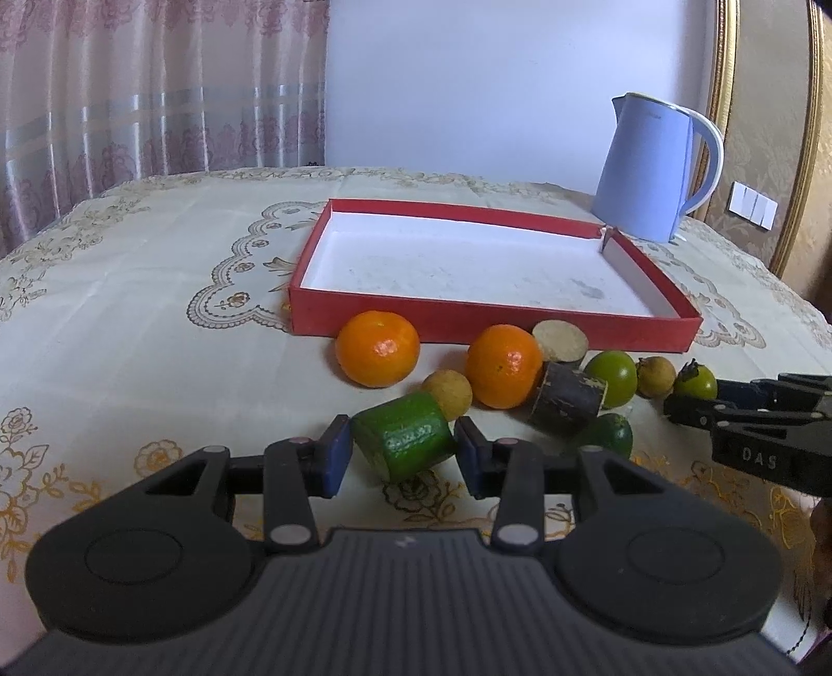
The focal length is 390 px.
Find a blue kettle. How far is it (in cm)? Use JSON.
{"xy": [642, 198], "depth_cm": 49.8}
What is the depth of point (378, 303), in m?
0.23
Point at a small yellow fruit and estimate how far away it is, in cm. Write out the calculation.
Position in the image: (449, 386)
Endpoints: (434, 372), (466, 411)
Size in the image = √((466 − 434)² + (411 − 372)²) = 50 px
Actual size ≈ 2.5 cm
Depth = focal length × actual size ÷ size in the image = 390 × 2.5 ÷ 50 = 19.5 cm
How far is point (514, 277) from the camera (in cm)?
33.8
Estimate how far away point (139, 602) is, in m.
0.04
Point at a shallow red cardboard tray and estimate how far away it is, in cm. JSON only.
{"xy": [342, 277], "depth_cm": 30.7}
